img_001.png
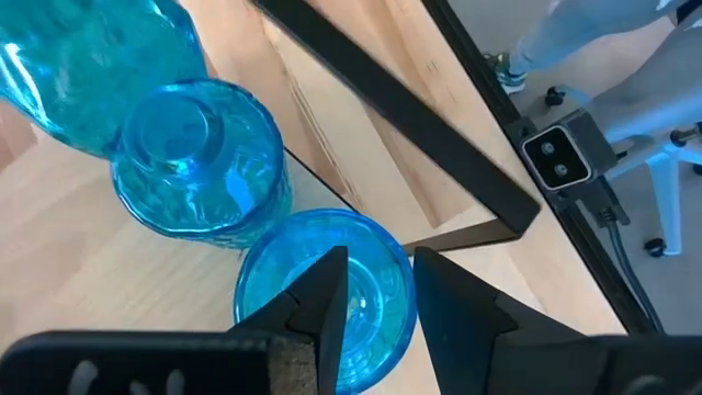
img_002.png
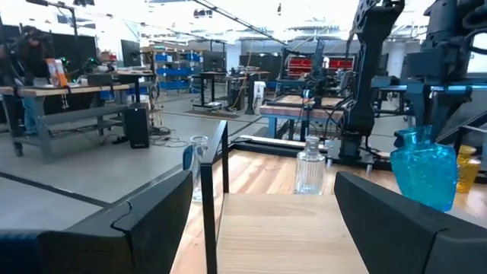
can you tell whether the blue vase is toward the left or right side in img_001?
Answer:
left
